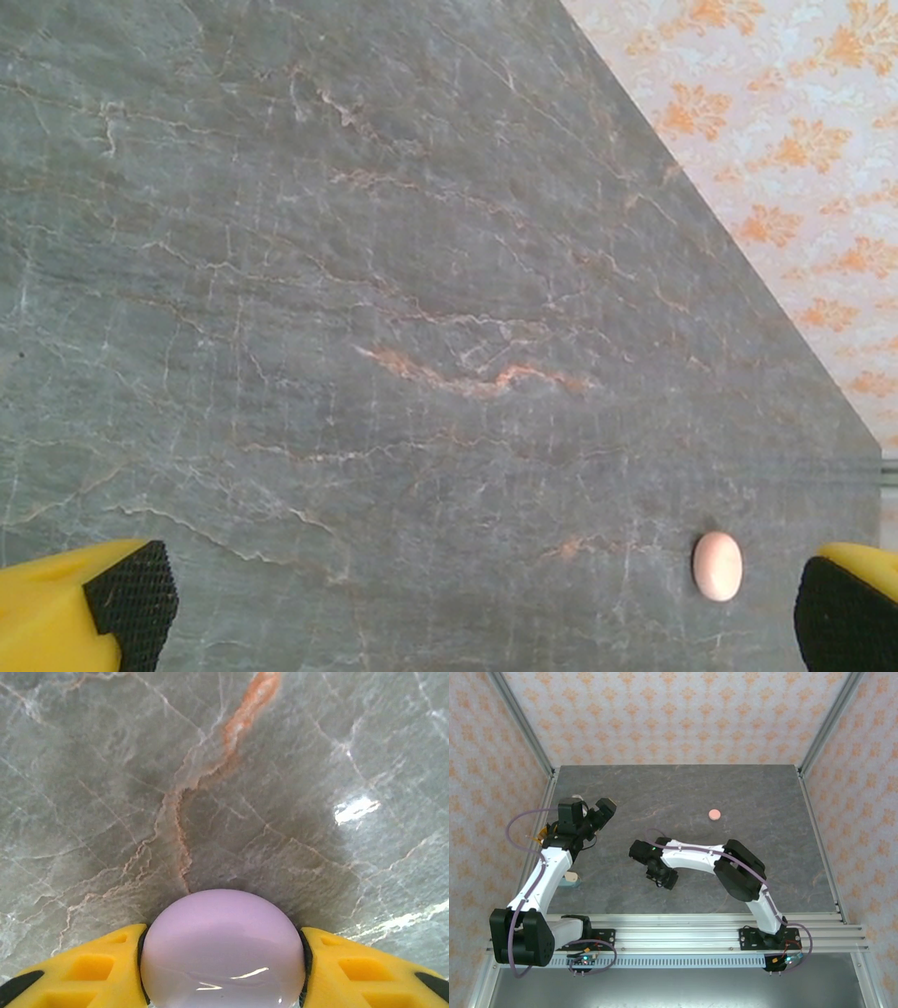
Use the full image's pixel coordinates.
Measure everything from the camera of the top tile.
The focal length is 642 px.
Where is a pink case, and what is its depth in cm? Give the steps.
Position in the image: (716, 567)
Edges: (717, 531), (717, 602)
Size in the image = 602 - 531 = 71 px
Actual size ≈ 5.0 cm
Distance = focal length × actual size / size in the image = 642 × 5.0 / 71 = 45.2 cm
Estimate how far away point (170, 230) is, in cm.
25.1
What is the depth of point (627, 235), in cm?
47.6
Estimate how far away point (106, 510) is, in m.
0.223
